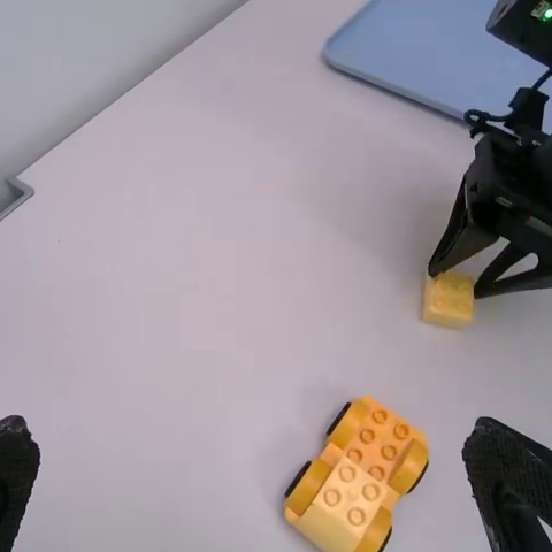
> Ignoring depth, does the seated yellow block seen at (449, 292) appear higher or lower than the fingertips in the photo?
Higher
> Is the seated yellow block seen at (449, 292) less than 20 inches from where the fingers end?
Yes
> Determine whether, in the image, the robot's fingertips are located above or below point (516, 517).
Above
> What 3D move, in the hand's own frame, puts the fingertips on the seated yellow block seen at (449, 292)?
Right by 6.1 inches, down by 3.4 inches, forward by 9.3 inches
